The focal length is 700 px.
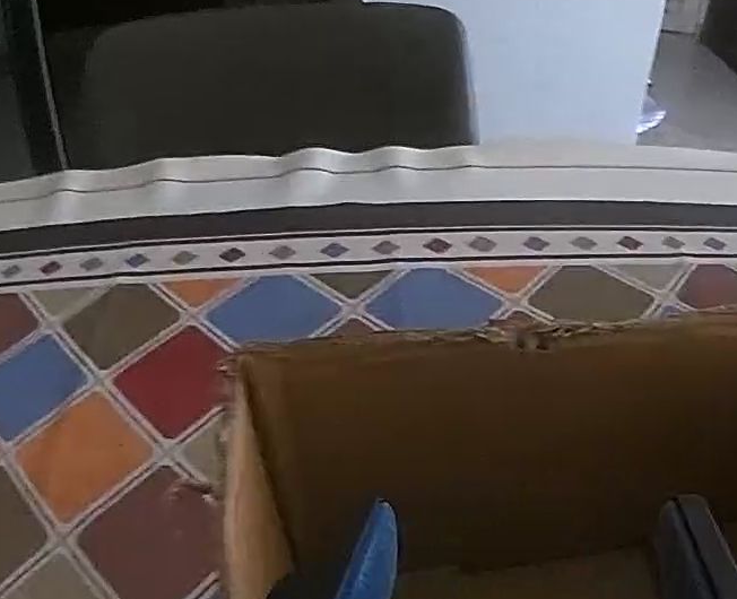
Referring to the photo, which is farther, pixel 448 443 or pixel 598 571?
pixel 598 571

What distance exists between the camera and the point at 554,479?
0.242 metres

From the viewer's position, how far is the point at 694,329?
200 mm

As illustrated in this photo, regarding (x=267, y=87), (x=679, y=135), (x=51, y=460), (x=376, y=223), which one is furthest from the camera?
(x=679, y=135)

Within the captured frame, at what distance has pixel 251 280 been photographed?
18.30 inches

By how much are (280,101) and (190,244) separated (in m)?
0.179

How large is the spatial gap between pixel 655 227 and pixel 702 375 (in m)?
0.327

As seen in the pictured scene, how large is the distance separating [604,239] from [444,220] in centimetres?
12.0

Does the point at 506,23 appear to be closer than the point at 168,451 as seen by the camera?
No

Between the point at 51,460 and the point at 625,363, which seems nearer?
the point at 625,363

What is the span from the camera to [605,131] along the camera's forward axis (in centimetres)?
142.2

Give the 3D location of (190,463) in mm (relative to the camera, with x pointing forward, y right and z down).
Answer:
(351, -96, 84)

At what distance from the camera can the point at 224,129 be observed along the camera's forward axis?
609 millimetres

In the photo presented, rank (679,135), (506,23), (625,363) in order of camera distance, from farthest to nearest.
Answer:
(679,135), (506,23), (625,363)

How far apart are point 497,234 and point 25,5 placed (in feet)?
4.242

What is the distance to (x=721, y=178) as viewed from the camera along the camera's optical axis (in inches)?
22.46

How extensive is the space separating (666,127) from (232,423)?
2.466 metres

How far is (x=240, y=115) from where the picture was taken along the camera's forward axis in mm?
607

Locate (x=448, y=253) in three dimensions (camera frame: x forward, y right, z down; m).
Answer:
(0.481, 0.055, -0.032)

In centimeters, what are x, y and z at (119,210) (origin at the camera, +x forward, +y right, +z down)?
(54.1, -20.6, -7.2)

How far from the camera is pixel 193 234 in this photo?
0.511 m

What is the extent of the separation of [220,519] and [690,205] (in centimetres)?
50.3

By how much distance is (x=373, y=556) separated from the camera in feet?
0.334
